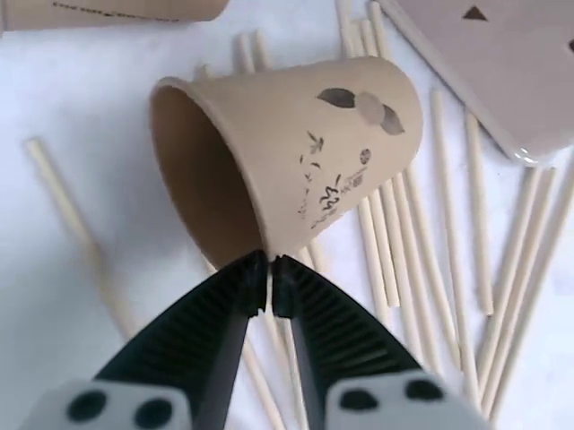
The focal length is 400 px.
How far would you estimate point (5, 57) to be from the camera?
17.9 centimetres

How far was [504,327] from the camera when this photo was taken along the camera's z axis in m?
0.207

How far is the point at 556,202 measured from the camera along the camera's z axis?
227mm

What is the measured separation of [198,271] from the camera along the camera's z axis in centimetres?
18.1

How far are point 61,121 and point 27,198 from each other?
3.7 centimetres

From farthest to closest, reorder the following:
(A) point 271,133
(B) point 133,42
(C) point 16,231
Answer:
(B) point 133,42, (C) point 16,231, (A) point 271,133

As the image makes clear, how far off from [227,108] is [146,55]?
96 mm

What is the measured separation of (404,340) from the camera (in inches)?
7.70

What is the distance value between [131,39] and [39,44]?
0.040 metres

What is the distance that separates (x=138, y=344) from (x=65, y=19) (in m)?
0.138

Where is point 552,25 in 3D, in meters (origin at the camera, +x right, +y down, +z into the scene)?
(0.097, -0.072, 0.153)

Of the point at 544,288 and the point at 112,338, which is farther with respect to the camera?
the point at 544,288

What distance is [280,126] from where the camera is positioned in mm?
130

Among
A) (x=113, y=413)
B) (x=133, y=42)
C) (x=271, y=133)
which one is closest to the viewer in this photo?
(x=113, y=413)

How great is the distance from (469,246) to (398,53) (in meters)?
0.110

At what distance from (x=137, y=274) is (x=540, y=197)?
213 mm

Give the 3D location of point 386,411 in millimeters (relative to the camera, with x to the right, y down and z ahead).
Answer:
(16, 35, 73)

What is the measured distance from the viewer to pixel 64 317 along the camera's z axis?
6.55 inches

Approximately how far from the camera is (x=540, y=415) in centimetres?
20.4

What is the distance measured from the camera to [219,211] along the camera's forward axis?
177 mm

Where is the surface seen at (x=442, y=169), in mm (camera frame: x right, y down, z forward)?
(78, -24, 216)

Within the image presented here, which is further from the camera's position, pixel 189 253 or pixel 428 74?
pixel 428 74

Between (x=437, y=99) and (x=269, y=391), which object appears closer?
(x=269, y=391)
